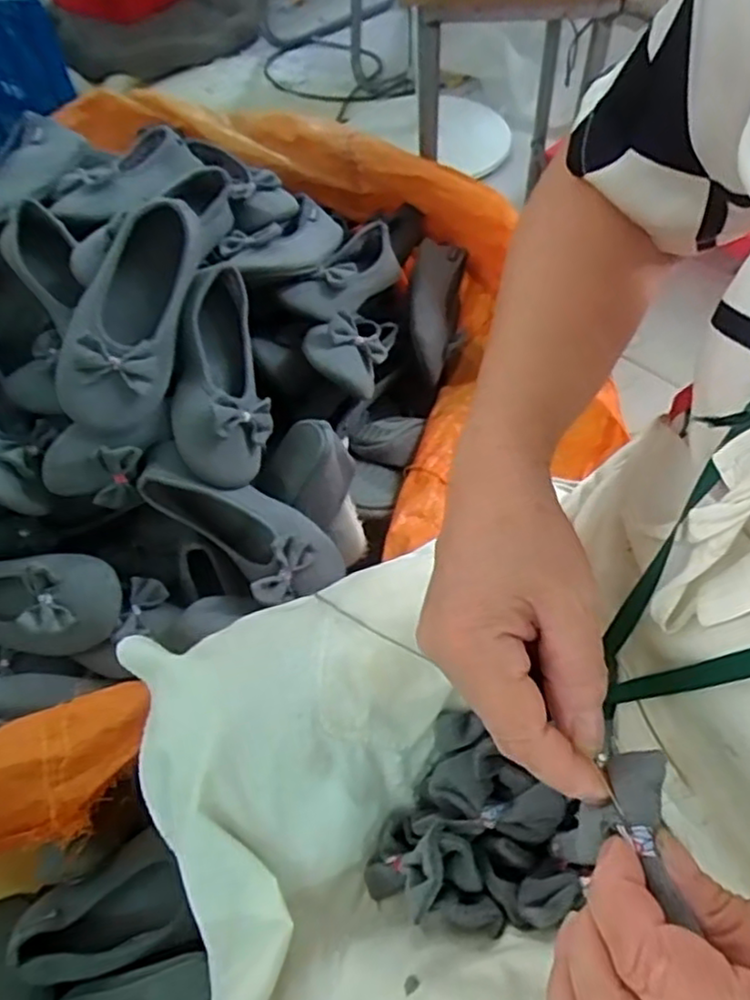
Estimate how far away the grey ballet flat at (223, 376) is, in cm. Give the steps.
Edges: (222, 265), (222, 488)
True size ~ 22.8 cm
Size in pixels = 488 - 265 = 223 px
Focal length ~ 680 px
Distance from the camera = focal length * true size / size in pixels = 680 * 22.8 / 223 = 69.5 cm
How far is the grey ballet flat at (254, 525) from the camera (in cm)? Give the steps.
Edges: (157, 448), (316, 592)
True size ~ 21.6 cm
Size in pixels = sqrt((316 - 157)**2 + (592 - 448)**2) = 215 px
Distance from the camera = focal length * true size / size in pixels = 680 * 21.6 / 215 = 68.3 cm
